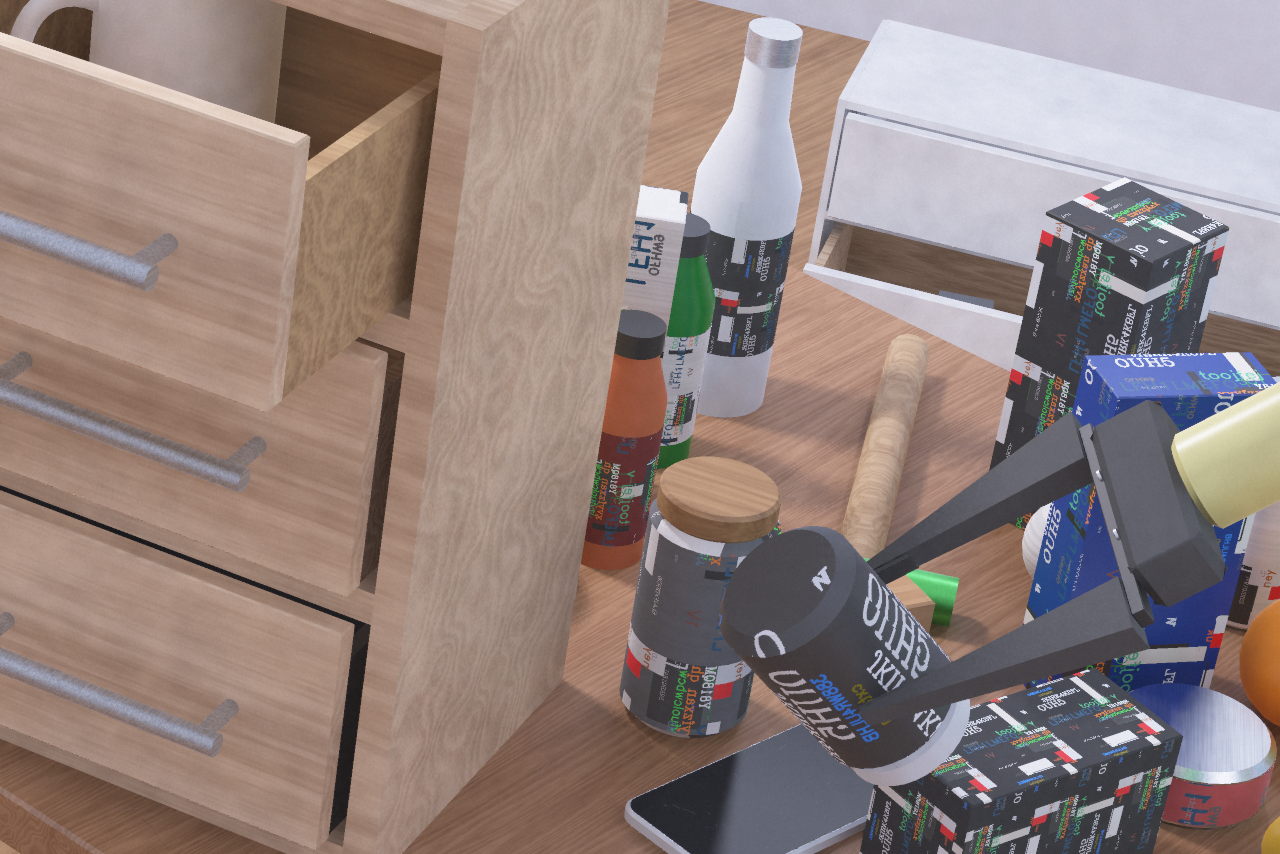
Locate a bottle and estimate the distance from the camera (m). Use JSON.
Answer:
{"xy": [628, 445], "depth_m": 1.894}

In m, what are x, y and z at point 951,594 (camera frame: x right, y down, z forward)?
(0.164, 0.088, 1.915)

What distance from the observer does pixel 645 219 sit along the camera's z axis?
74.76 inches

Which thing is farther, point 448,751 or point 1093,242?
point 1093,242

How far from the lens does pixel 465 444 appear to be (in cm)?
159.1

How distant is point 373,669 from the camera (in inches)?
63.45

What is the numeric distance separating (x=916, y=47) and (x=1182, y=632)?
1.350 metres

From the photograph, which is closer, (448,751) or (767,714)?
(448,751)

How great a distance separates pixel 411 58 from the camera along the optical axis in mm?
1596

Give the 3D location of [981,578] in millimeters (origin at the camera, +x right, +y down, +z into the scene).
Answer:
(186, 82, 1979)

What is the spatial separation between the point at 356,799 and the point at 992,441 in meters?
0.596

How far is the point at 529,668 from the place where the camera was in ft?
5.835

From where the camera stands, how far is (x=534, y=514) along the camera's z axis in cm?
170.9

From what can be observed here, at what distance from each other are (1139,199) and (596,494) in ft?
1.124

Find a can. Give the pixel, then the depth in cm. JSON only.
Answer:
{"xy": [1212, 756], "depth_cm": 179.5}

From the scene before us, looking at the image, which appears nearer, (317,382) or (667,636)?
(317,382)

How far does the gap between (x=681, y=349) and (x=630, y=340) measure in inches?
5.00

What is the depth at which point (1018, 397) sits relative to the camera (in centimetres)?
200.4

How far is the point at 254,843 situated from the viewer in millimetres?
1682
